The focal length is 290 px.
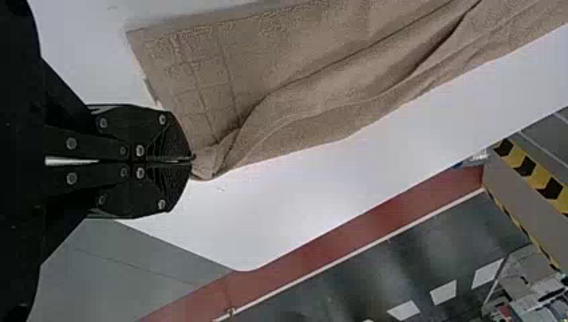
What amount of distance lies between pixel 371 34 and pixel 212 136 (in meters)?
0.200

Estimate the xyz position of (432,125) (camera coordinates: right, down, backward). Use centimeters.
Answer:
(21.9, -5.2, -44.2)

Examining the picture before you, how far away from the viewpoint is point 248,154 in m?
0.341

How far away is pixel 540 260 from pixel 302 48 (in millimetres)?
7224

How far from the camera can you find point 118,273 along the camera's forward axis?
193.1 cm

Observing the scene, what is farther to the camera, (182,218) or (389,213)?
(389,213)

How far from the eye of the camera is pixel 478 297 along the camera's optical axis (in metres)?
8.372

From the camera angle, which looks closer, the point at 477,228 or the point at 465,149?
the point at 465,149

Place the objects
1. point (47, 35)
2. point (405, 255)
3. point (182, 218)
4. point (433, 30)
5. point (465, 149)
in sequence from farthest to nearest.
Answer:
point (405, 255) → point (465, 149) → point (182, 218) → point (433, 30) → point (47, 35)

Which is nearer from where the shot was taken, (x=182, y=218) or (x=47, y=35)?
(x=47, y=35)

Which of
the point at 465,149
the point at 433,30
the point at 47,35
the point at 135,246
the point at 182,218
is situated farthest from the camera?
the point at 135,246

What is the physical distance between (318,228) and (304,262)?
7.787ft

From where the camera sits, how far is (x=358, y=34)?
288 mm

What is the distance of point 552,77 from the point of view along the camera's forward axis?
445mm

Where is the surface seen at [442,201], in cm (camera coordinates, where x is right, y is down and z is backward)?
(144.3, 39.4, -270.5)

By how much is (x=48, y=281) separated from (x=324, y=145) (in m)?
2.176

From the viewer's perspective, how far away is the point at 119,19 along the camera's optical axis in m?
0.232

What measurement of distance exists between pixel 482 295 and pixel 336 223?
10.229 m

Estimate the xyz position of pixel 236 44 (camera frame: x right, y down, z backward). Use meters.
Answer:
(-0.047, -0.105, -0.265)

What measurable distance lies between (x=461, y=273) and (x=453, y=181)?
12.442 feet

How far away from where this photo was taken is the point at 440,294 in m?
6.233

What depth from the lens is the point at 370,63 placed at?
30.0 centimetres

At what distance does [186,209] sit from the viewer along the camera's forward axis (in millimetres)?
412
